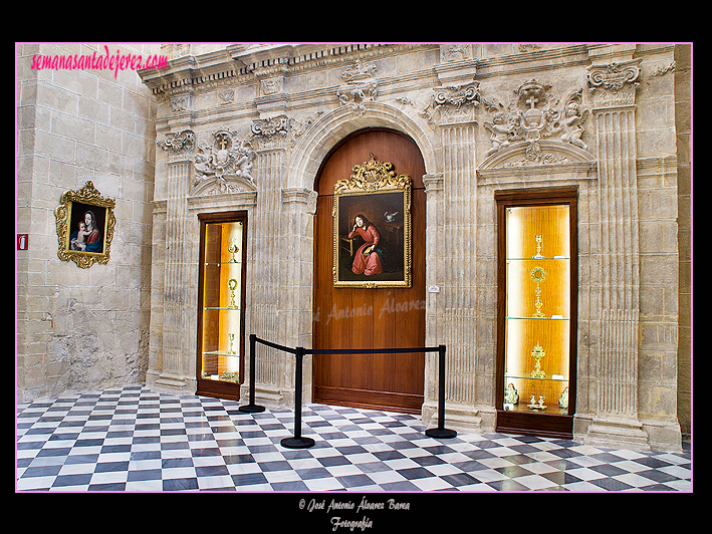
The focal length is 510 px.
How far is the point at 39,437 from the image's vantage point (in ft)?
17.0

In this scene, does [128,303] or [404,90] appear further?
[128,303]

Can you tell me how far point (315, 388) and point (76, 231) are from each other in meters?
4.09

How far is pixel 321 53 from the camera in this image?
6674 millimetres

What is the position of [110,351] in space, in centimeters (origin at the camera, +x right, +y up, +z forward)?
(-375, -130, 781)

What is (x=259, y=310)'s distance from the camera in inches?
275

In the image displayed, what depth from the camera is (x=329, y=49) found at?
6616 millimetres

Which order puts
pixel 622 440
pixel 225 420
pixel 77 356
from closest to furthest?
pixel 622 440 → pixel 225 420 → pixel 77 356

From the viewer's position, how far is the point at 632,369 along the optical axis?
5.14m

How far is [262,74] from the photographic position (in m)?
7.06

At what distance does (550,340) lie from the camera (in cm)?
568

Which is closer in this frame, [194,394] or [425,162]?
[425,162]

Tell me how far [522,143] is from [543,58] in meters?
0.95

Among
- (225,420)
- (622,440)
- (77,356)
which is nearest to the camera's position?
(622,440)

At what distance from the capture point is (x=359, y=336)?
21.9 feet

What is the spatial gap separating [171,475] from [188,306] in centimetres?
378

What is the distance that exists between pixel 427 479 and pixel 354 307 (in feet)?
9.56

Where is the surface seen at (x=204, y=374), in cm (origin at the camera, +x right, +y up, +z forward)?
(-222, -158, 750)

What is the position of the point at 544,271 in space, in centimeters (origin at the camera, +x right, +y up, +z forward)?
(211, -5, 572)

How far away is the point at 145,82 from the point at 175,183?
64.8 inches

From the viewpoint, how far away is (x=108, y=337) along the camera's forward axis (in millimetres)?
7774

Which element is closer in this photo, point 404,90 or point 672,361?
point 672,361

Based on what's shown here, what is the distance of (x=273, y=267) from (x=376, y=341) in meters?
1.70
